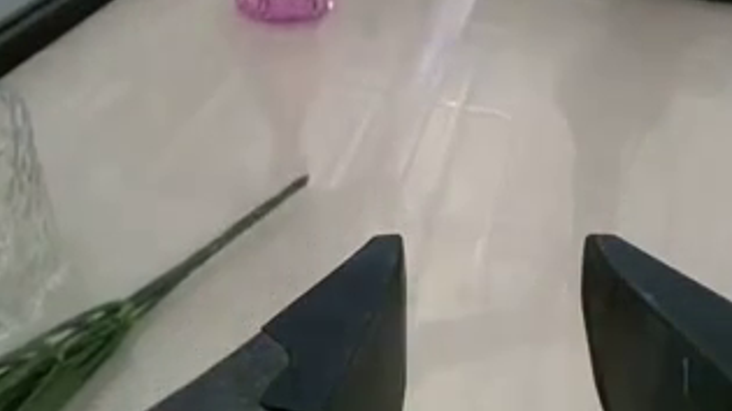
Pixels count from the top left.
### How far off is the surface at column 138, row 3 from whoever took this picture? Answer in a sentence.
The distance from the camera to the surface at column 138, row 3 is 51 cm.

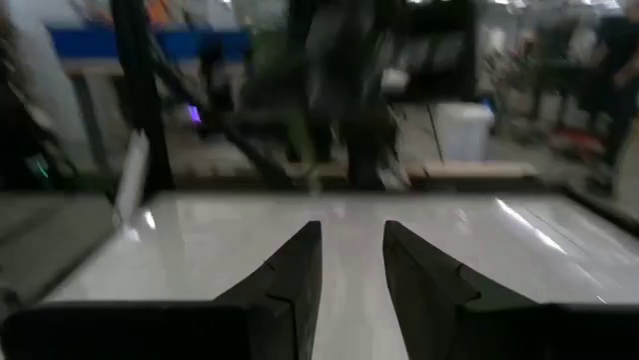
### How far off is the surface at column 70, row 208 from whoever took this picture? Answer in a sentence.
The distance from the camera to the surface at column 70, row 208 is 51 cm.

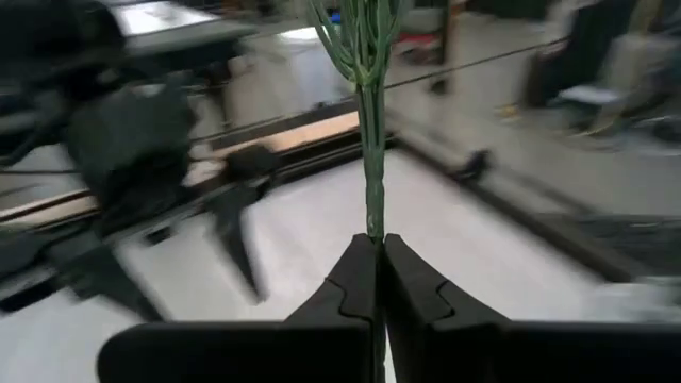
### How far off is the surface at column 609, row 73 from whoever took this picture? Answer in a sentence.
The distance from the camera to the surface at column 609, row 73 is 244 cm.

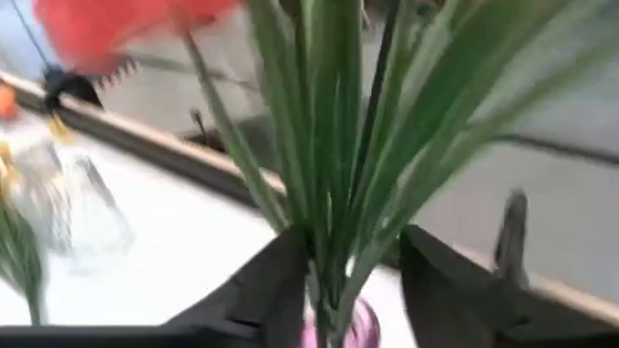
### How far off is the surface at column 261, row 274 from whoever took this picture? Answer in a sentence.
The distance from the camera to the surface at column 261, row 274 is 7 cm.

